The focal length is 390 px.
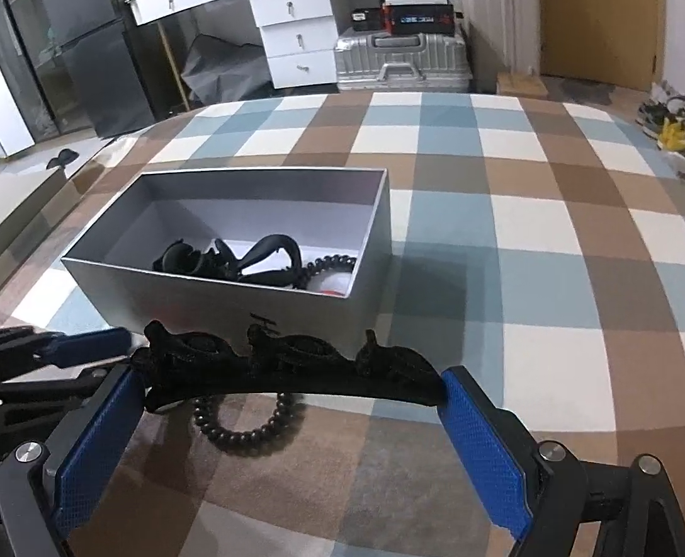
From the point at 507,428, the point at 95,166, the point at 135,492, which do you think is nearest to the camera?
the point at 507,428

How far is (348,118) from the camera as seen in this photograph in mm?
424

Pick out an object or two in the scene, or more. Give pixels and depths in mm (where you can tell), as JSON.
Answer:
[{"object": "checked cloth", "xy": [534, 265], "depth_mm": 232}, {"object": "long black ornate hair clip", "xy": [282, 366], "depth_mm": 109}, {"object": "spiral tie", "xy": [247, 423]}]

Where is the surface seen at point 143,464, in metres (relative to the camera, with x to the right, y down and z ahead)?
(-0.099, 0.098, 0.165)

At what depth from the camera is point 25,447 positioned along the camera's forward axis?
0.058 meters

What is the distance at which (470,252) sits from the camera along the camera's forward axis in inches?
9.75

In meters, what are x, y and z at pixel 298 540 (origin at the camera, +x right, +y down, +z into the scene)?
(-0.015, 0.112, 0.137)

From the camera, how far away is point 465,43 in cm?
122.5

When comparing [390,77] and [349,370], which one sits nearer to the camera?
[349,370]

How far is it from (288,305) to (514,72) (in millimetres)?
1540

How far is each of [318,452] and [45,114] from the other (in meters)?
2.897

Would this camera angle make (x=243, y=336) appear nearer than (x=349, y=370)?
No

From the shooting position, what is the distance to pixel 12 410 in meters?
0.108

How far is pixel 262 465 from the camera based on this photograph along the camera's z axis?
164mm

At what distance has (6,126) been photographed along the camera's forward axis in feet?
6.379

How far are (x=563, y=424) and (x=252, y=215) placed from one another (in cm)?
22.7

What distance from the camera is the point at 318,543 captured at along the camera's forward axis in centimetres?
13.6

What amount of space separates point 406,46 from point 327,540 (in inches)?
53.14
